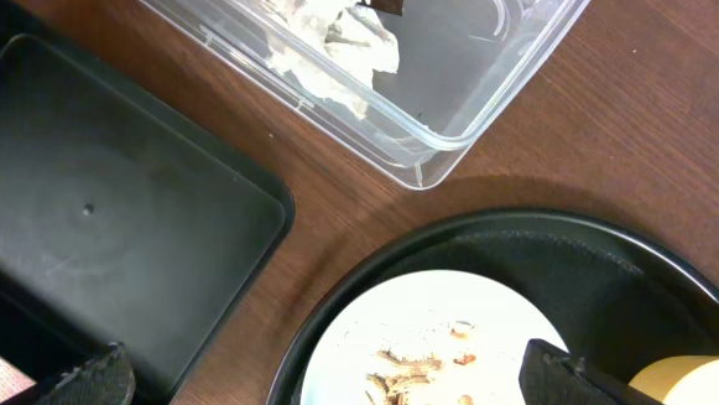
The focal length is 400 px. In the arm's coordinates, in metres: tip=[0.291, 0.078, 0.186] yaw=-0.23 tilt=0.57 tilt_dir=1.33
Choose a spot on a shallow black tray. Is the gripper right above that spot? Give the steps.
Shallow black tray: pixel (630, 305)
Going straight down, the gripper lands at: (325, 300)
Gap right in the picture ≈ 0.222 m
Gap up in the picture ≈ -0.002 m
Picture right, in the arm's axes = (cos(yaw), sin(yaw)) = (cos(-0.23), sin(-0.23)) = (0.974, -0.228)
Picture up, in the arm's axes = (-sin(yaw), cos(yaw)) = (0.228, 0.974)
Move = gap right × picture right + gap up × picture up = 0.222 × (0.974, -0.228) + (-0.002) × (0.228, 0.974) = (0.216, -0.053) m
Target = tip + move = (0.291, 0.078) + (0.216, -0.053) = (0.507, 0.025) m
Distance to move = √(0.216² + (-0.053)²) = 0.222 m
Lined up (within 0.02 m)? 0.222 ≥ 0.02, so no
